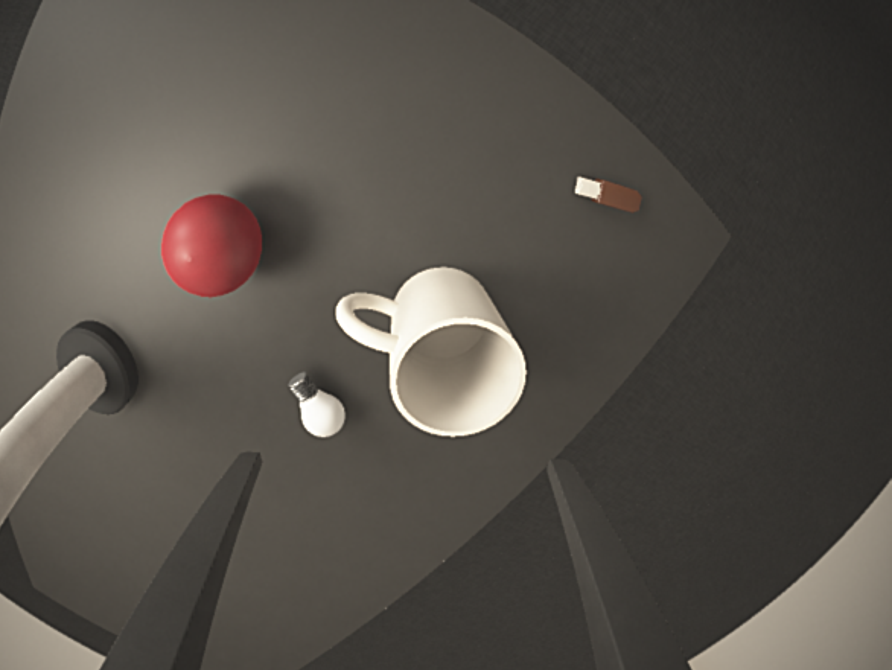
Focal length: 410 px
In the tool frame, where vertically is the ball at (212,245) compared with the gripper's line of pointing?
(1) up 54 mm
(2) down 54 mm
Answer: (1) up 54 mm
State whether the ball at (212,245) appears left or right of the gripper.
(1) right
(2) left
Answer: (2) left
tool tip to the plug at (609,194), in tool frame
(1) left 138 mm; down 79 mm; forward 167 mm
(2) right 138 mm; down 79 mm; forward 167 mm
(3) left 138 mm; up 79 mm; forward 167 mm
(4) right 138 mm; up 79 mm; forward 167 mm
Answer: (4) right 138 mm; up 79 mm; forward 167 mm
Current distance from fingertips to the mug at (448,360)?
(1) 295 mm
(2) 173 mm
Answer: (2) 173 mm
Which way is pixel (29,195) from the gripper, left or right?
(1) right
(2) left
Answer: (2) left
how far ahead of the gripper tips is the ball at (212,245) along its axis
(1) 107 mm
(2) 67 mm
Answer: (1) 107 mm
